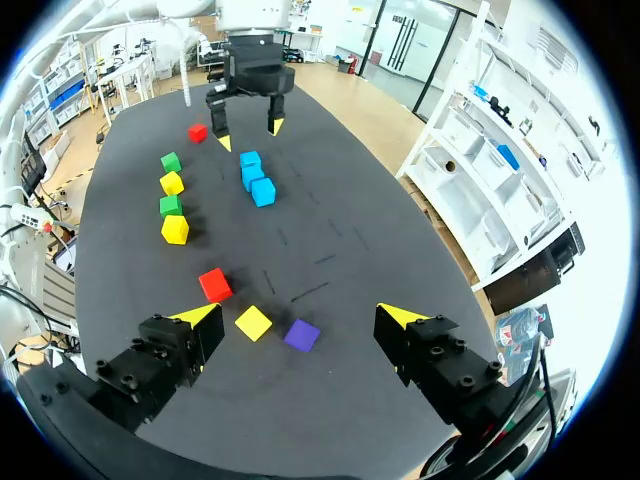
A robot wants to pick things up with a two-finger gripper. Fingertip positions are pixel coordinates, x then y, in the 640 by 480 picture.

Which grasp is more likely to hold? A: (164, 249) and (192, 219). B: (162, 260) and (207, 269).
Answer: A

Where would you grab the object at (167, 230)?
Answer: [[162, 254], [193, 214]]

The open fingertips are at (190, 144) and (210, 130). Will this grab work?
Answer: Yes

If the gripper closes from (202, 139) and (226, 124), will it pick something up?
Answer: No

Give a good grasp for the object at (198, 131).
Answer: [[186, 134], [211, 138]]

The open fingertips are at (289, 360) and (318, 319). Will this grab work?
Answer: Yes

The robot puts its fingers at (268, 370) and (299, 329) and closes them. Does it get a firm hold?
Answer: No

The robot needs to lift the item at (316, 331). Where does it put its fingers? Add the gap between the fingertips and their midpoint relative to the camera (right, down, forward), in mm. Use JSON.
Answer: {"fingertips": [[280, 325], [317, 347]], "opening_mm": 52, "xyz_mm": [-9, 124, 233]}

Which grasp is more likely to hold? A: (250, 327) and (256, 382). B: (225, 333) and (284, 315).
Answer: B

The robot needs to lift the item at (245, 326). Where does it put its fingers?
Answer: [[239, 310], [271, 340]]

